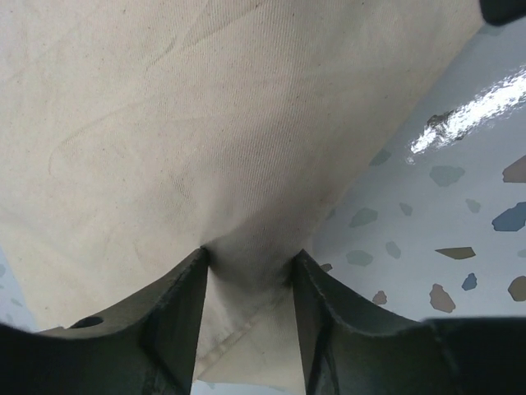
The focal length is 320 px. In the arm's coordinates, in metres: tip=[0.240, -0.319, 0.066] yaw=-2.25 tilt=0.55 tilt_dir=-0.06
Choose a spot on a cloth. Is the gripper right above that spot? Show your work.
Cloth: at (205, 123)
Spot straight below the gripper: (250, 252)
Gap right in the picture ≈ -0.020 m
Gap up in the picture ≈ 0.057 m
Picture right, in the arm's axes = (cos(yaw), sin(yaw)) = (cos(-2.25), sin(-2.25)) = (-0.628, -0.778)
Picture up, in the arm's axes = (-sin(yaw), cos(yaw)) = (0.778, -0.628)
Move = gap right × picture right + gap up × picture up = -0.020 × (-0.628, -0.778) + 0.057 × (0.778, -0.628) = (0.057, -0.020) m
New position = tip + move = (0.240, -0.319) + (0.057, -0.020) = (0.297, -0.339) m
Distance to move = √(0.057² + (-0.020)²) = 0.060 m
Lined up (within 0.02 m)? 0.060 ≥ 0.02, so no
